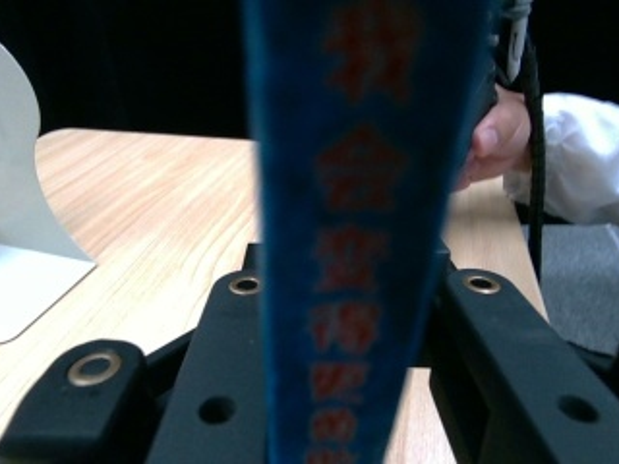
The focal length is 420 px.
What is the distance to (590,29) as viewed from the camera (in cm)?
63.0

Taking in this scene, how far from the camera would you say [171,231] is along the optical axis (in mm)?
366

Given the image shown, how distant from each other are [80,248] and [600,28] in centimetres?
75.6

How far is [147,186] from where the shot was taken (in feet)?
1.44

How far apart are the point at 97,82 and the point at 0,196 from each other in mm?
903

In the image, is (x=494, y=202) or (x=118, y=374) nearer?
(x=118, y=374)

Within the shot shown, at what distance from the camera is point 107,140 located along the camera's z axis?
0.56 meters

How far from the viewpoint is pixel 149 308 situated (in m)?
0.29

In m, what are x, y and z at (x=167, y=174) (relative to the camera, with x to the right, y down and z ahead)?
(-0.157, -0.063, 0.463)

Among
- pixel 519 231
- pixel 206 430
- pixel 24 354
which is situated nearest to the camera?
pixel 206 430

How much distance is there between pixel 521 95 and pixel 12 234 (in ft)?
1.31

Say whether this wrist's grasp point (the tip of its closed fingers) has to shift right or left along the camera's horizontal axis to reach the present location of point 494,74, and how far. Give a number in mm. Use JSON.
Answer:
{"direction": "right", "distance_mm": 107}

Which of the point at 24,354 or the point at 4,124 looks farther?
the point at 4,124

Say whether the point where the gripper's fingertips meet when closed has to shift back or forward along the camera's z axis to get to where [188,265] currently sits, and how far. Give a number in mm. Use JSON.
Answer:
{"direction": "forward", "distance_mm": 218}

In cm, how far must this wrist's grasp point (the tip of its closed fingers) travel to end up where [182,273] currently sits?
23.6

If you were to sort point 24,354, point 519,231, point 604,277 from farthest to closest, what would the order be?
point 604,277
point 519,231
point 24,354

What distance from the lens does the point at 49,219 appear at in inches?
12.45

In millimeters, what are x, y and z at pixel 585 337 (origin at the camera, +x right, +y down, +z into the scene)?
(687, 263, 1037)

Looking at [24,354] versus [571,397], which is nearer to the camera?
[571,397]

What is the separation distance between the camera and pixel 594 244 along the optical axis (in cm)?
135.1

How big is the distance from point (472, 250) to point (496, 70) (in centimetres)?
14.1

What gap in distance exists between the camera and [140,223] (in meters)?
0.38

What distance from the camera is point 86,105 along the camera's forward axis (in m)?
1.13

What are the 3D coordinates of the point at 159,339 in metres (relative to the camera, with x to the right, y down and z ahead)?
(-0.094, 0.068, 0.263)

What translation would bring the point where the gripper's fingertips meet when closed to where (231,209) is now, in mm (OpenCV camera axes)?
(-78, -16, 288)

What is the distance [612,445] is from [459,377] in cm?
3.0

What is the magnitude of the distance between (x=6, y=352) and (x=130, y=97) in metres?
0.94
